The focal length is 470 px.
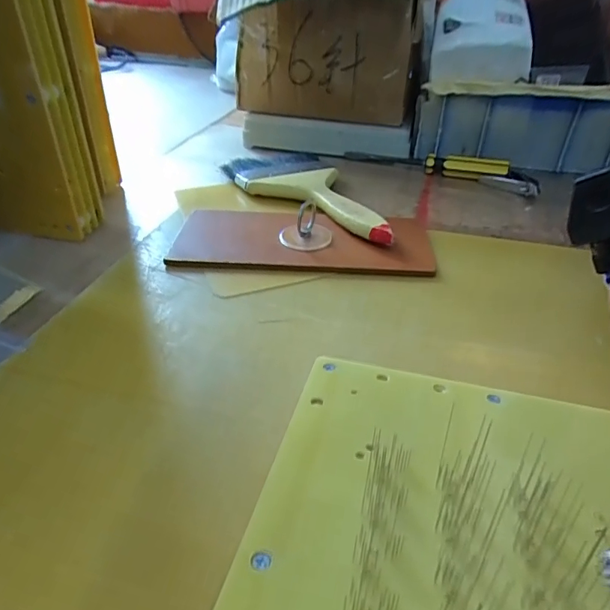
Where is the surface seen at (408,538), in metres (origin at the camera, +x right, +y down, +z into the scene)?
(0.030, 0.068, 0.136)

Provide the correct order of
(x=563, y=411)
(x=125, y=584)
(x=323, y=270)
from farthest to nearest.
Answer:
(x=323, y=270), (x=563, y=411), (x=125, y=584)

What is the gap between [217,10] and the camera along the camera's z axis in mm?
452

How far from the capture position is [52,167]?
1.114 feet

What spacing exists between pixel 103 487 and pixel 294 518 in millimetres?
98

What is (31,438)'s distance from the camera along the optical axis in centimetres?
21.2

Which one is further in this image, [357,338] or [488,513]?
[357,338]

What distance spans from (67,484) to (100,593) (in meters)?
0.049

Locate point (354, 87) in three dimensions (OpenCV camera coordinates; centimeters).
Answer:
(5.3, -23.2, 49.8)

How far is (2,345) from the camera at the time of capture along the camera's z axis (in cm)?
26.6

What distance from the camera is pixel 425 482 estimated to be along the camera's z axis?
15.3cm

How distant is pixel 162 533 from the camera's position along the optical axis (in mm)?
181

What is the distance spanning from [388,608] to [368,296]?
0.693 feet

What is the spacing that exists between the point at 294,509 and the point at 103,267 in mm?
259

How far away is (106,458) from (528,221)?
14.82 inches

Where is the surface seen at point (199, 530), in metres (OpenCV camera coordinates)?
(-0.041, 0.087, 0.181)

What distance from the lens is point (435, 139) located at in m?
0.497

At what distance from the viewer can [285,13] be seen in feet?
1.453

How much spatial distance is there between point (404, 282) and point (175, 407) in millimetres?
173

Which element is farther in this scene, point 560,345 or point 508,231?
point 508,231

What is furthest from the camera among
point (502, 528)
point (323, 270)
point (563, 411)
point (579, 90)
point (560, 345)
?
point (579, 90)

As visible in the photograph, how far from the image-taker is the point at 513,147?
0.489 metres

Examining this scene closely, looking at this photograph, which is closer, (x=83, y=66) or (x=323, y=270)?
(x=323, y=270)
